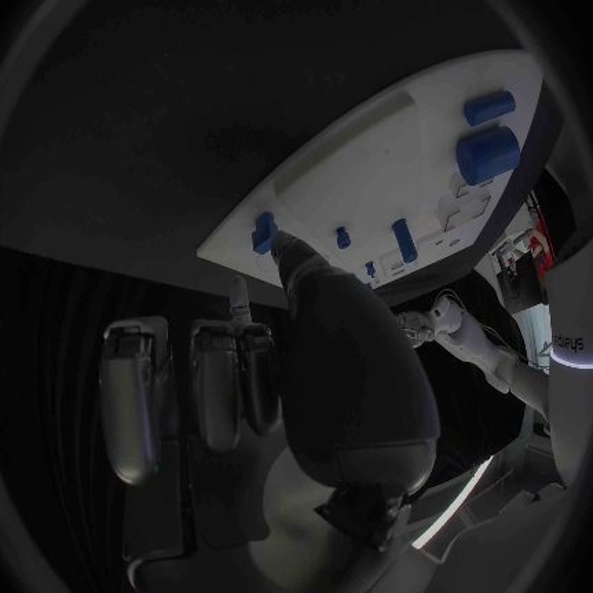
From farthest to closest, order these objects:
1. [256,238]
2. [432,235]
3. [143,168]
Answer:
[432,235], [256,238], [143,168]

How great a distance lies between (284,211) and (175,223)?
105 mm

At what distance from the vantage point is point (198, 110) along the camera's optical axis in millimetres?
80

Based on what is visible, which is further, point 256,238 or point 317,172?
point 256,238

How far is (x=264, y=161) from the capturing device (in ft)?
0.406

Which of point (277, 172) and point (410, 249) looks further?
point (410, 249)

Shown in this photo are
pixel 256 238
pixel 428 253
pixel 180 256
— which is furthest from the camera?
pixel 428 253

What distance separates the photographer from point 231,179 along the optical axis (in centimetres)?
12.9

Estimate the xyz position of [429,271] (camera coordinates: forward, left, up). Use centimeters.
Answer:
(43.7, -37.0, 5.6)

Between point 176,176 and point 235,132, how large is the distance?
0.177ft

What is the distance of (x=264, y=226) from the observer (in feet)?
0.509

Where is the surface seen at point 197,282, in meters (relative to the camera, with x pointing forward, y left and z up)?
(0.247, 0.146, 0.017)

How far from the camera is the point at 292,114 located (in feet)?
0.322

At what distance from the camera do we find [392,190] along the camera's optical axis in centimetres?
14.2

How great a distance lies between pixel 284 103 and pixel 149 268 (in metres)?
0.214

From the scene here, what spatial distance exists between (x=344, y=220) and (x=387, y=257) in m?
0.154

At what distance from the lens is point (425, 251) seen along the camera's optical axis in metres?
0.283

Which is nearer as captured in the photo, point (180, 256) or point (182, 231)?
point (182, 231)

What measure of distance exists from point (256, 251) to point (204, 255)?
7.5 centimetres

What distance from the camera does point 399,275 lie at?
0.376 metres

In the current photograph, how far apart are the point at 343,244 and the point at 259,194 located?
0.291ft

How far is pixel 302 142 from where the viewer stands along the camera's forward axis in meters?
0.116

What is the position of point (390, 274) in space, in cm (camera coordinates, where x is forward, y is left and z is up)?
(34.8, -19.0, 3.6)
